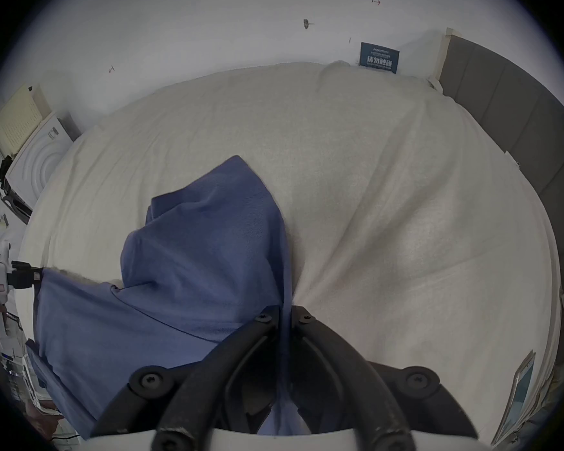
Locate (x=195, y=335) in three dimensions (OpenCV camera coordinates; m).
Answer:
(-0.070, 0.089, 0.120)

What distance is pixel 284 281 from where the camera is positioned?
131 mm

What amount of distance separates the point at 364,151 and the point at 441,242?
139mm

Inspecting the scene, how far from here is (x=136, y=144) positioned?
11.22 inches

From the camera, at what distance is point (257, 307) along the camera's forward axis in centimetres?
11.9

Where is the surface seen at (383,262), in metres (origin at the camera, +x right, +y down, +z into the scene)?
(0.085, 0.031, 0.136)

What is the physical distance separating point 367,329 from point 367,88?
483 millimetres

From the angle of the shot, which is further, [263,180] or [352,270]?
[263,180]

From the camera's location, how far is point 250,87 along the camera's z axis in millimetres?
359

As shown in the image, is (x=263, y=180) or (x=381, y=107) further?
(x=381, y=107)

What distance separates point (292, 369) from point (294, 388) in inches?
0.50

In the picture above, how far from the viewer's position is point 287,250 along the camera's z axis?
14.6 cm

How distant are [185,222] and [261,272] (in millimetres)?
89

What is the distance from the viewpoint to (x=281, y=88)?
13.24 inches

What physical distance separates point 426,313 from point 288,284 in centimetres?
12.4

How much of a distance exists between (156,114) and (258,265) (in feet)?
1.699

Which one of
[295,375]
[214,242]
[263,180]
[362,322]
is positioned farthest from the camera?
[263,180]

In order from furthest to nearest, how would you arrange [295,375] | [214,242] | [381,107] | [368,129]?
1. [381,107]
2. [368,129]
3. [214,242]
4. [295,375]

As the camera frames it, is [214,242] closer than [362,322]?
No

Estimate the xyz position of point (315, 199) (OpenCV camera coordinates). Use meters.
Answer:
(0.032, -0.025, 0.174)

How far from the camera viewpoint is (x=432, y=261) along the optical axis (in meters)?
0.130

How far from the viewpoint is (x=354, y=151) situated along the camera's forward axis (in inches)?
8.03

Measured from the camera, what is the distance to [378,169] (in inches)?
7.29
